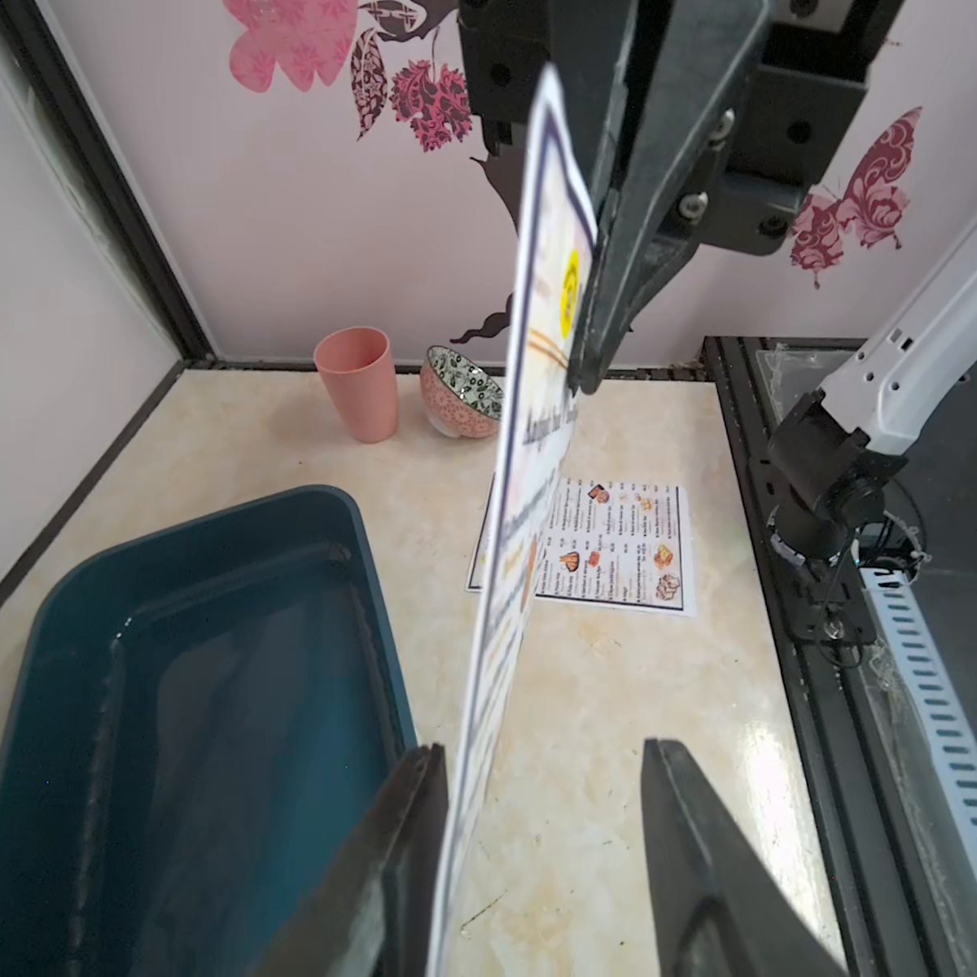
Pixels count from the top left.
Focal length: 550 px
The pink cup: how wide? Reply in plain English.
The pink cup: about 7.2 cm.
The patterned bowl is how far from the camera? Reply in plain English.
The patterned bowl sits about 57.8 cm away.
